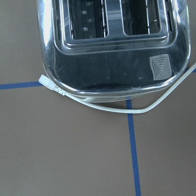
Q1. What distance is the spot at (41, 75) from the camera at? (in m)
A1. 0.346 meters

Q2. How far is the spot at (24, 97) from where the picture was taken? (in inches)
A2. 14.3 inches

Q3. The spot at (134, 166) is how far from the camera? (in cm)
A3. 35.8 centimeters

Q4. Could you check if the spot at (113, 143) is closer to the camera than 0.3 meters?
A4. No

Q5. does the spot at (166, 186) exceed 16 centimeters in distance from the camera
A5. Yes

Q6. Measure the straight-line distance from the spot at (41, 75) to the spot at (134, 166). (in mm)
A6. 243 millimeters

